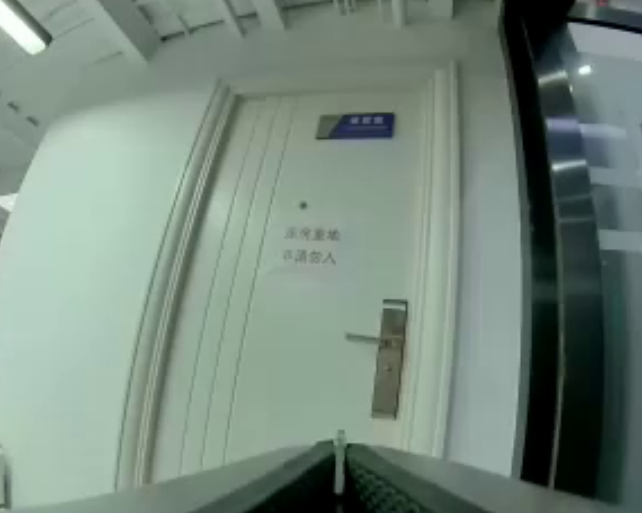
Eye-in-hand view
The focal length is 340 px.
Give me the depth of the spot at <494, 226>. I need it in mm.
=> 1005 mm
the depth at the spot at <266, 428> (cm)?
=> 93 cm
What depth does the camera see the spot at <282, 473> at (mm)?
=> 81 mm
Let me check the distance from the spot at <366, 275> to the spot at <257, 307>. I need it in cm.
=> 36 cm
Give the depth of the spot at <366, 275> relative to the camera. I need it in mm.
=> 1060 mm
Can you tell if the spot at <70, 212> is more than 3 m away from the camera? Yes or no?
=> no
